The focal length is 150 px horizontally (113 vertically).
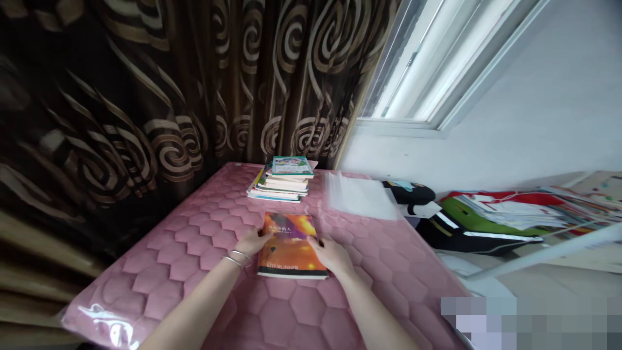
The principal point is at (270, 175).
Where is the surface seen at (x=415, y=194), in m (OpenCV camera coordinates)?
(0.872, 0.155, 0.919)

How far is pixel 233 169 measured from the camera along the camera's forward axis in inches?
33.29

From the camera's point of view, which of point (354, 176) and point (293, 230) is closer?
point (293, 230)

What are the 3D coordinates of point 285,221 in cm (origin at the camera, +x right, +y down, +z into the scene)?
(4.7, 19.1, 46.7)

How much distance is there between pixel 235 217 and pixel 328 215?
32.5 centimetres

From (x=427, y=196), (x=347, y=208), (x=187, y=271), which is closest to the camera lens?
(x=187, y=271)

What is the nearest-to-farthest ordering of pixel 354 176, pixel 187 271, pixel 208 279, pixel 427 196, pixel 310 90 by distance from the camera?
pixel 208 279 < pixel 187 271 < pixel 310 90 < pixel 354 176 < pixel 427 196

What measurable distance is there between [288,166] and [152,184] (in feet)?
1.54

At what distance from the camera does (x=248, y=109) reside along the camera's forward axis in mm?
691

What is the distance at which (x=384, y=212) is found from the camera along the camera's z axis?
53.8 cm

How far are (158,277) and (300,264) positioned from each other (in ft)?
1.03

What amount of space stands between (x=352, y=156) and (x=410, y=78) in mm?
708

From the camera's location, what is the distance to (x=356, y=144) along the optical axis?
92.4cm

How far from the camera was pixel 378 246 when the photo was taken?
1.393ft

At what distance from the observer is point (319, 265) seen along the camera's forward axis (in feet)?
1.14

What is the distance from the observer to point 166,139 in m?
0.43

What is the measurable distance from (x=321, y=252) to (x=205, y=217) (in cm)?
37.4

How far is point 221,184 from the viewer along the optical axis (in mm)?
708

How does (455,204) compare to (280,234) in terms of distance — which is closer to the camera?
(280,234)

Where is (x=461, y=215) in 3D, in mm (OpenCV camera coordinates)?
(1304, 369, 1042)

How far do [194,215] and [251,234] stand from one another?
26.1 cm

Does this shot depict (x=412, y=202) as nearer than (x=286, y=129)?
No

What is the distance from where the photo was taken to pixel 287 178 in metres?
0.54
